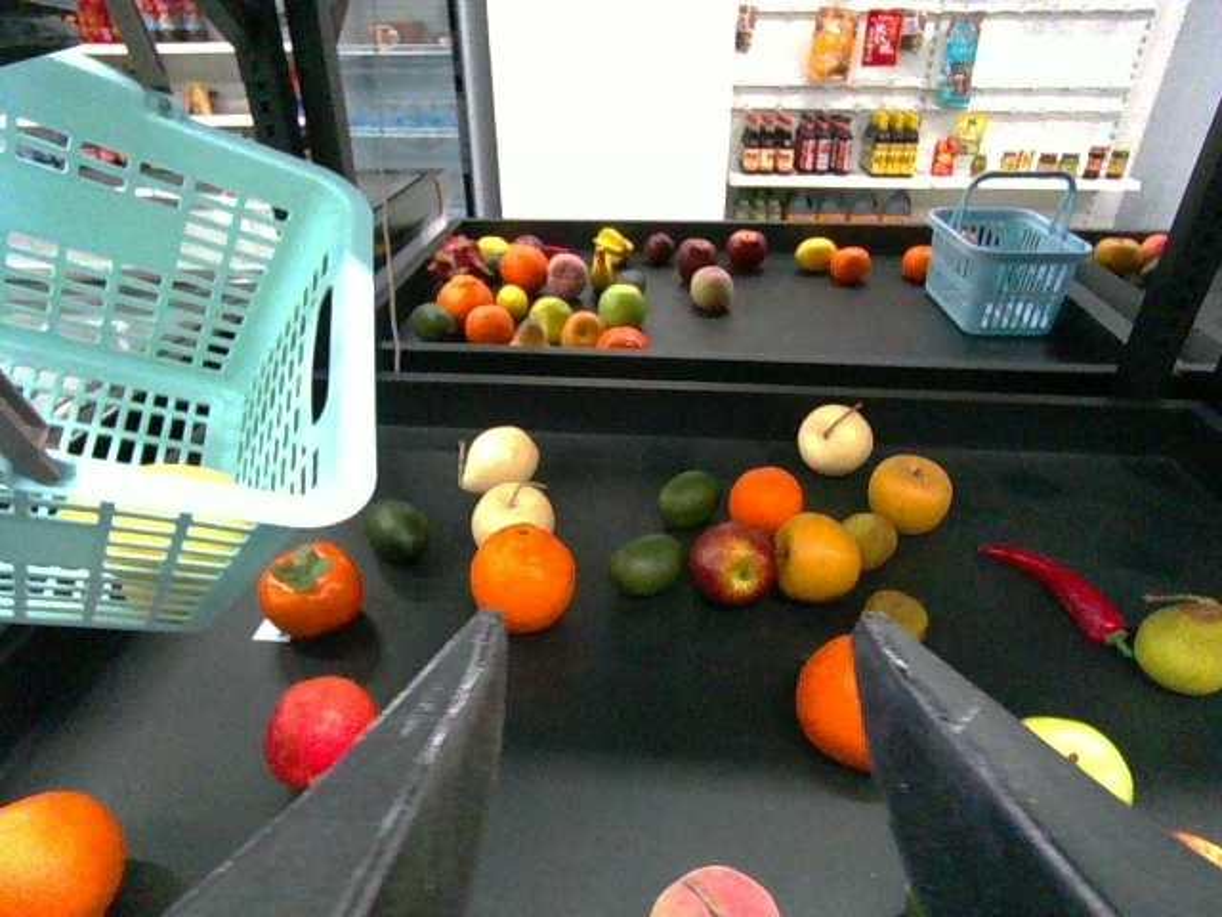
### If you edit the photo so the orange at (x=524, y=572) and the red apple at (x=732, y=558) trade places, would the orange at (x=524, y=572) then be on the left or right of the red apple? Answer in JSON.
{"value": "right"}

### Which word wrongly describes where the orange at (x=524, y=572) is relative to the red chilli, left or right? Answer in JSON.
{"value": "right"}

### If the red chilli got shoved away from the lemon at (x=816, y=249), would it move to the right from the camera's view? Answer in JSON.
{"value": "yes"}

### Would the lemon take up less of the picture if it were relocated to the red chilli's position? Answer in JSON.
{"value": "no"}

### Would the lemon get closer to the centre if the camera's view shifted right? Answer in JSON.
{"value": "yes"}

